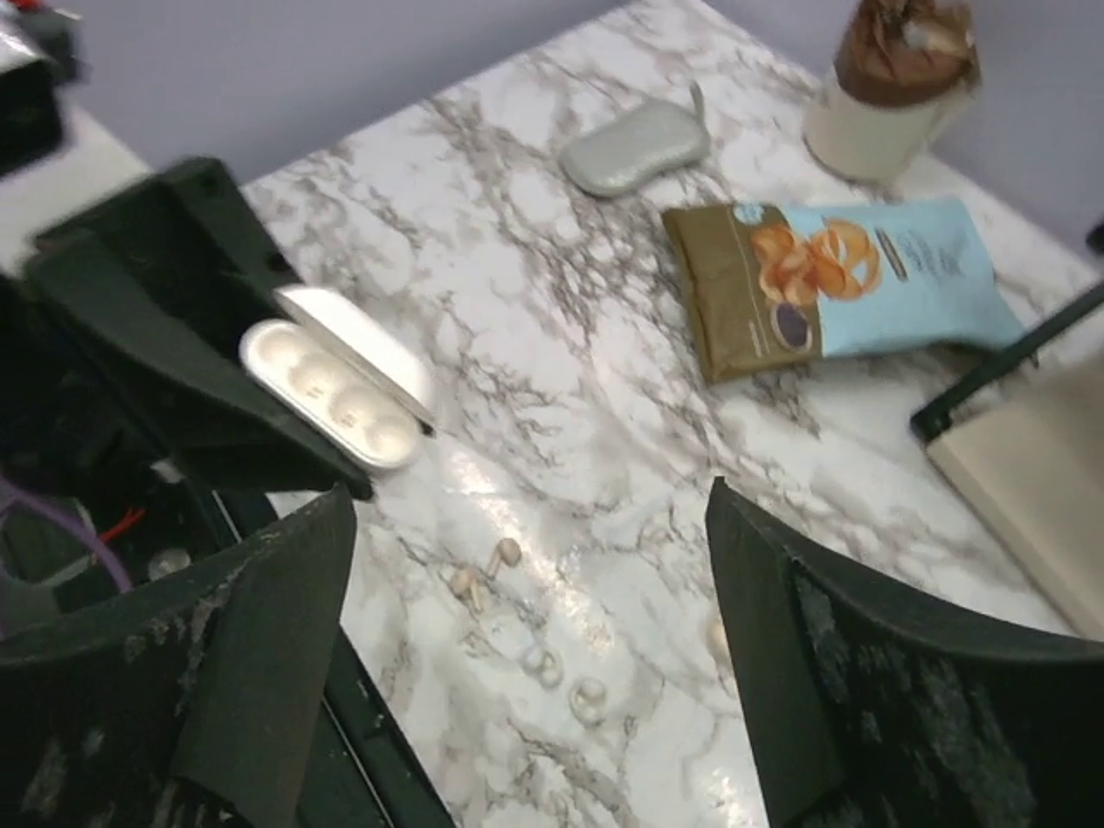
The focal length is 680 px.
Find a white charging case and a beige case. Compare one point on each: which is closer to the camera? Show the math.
White charging case: at (328, 363), depth ≈ 22.5 cm
Beige case: at (1025, 461), depth ≈ 49.5 cm
Depths: 22.5 < 49.5
Answer: white charging case
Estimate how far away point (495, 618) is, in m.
0.478
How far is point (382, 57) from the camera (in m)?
0.719
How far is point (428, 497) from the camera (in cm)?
52.2
